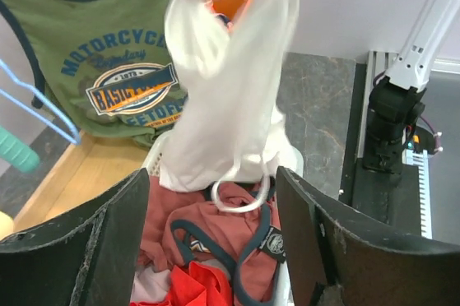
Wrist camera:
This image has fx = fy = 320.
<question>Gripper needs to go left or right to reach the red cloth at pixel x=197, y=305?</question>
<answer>left</answer>
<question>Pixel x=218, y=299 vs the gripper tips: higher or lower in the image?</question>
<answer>lower</answer>
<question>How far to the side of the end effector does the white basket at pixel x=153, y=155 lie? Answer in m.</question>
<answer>left: 0.108 m</answer>
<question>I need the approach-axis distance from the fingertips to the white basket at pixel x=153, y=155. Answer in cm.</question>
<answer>about 25.9 cm</answer>
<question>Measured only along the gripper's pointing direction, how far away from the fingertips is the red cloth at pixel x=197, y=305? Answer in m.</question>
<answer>about 0.008 m</answer>
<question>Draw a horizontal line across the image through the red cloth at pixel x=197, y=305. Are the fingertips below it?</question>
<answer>no</answer>
